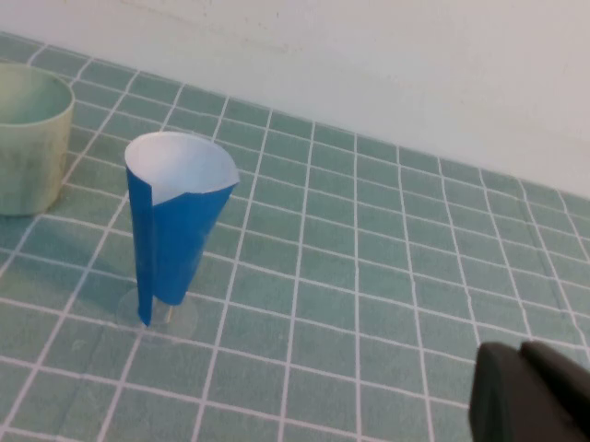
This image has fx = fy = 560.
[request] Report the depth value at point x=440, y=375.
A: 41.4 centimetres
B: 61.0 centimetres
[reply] A
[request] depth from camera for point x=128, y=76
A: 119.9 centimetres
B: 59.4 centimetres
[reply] B
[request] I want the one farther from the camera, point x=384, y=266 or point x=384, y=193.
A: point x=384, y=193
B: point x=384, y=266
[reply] A
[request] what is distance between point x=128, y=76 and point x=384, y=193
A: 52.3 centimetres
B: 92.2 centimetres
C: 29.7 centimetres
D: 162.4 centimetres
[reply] C
